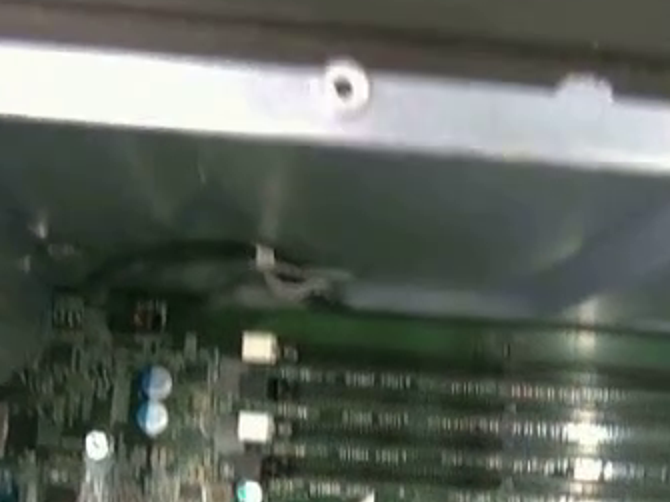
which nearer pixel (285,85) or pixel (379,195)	pixel (285,85)
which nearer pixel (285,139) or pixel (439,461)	pixel (285,139)
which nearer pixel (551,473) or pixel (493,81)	pixel (493,81)
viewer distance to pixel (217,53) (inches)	3.0
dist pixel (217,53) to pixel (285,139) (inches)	0.4
